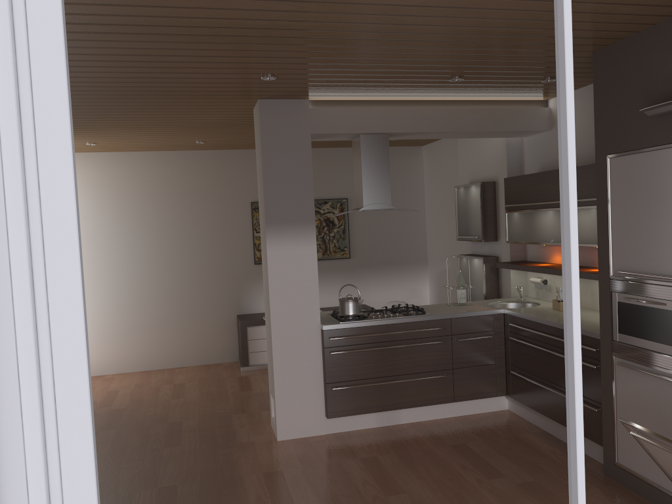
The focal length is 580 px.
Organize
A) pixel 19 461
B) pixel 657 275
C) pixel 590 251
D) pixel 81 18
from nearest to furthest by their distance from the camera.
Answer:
pixel 19 461 → pixel 81 18 → pixel 657 275 → pixel 590 251

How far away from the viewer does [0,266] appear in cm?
101

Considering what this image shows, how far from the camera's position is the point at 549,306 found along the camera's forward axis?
16.5ft

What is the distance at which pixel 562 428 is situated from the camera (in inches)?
171

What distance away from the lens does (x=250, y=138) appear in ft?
21.2

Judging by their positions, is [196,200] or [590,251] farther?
[196,200]

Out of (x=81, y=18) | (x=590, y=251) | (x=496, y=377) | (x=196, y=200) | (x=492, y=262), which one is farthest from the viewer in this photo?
(x=196, y=200)

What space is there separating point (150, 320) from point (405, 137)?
4036mm

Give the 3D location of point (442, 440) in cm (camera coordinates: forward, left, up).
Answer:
(448, -82, -145)

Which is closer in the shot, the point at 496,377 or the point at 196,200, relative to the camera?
the point at 496,377

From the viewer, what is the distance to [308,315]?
4.67m

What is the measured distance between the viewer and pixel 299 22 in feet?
9.32

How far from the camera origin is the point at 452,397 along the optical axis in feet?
16.1

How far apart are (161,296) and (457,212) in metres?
3.73

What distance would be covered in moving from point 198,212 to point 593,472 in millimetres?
5243

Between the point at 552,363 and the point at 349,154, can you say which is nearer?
the point at 552,363

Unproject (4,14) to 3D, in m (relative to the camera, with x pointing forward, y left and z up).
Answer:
(1.00, 0.57, 0.41)

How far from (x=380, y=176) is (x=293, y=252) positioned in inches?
38.5

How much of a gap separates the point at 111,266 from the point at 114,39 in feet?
15.1

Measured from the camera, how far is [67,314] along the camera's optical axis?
41.9 inches

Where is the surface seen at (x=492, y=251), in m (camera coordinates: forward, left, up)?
(5.95, -1.60, 0.00)

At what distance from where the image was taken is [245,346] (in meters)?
6.96

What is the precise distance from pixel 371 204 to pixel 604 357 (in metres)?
2.09
